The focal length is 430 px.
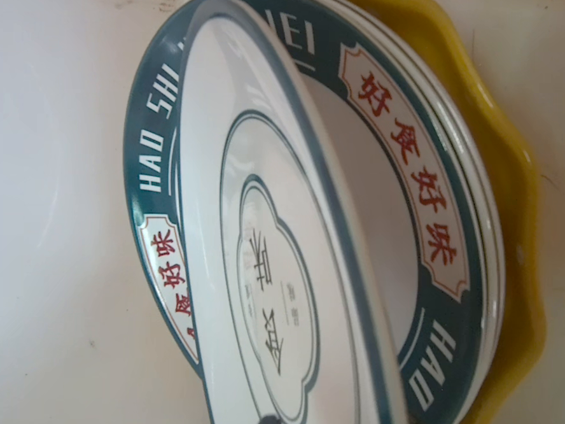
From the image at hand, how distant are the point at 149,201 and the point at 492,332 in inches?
6.62

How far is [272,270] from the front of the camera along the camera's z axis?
0.447 ft

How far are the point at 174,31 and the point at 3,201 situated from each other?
107 millimetres

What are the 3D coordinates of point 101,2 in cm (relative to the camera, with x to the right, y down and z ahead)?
(-7.9, -8.8, 19.8)

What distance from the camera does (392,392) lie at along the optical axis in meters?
0.070

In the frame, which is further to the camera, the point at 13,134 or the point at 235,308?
the point at 13,134

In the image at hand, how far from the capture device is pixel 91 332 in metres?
0.244

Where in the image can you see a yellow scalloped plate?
(514,198)

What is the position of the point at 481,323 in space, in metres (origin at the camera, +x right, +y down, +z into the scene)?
(0.057, 0.029, 0.116)

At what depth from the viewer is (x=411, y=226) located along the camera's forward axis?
0.421ft

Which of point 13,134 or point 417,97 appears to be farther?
point 13,134

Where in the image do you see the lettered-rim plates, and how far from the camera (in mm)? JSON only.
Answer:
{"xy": [418, 198], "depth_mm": 123}

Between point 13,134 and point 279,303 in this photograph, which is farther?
point 13,134

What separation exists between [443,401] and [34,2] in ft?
0.683

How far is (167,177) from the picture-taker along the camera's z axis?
0.214 meters

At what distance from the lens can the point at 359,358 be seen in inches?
2.87

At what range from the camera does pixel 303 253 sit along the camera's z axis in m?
0.115

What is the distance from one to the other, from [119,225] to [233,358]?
0.334 ft

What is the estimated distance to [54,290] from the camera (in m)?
0.232
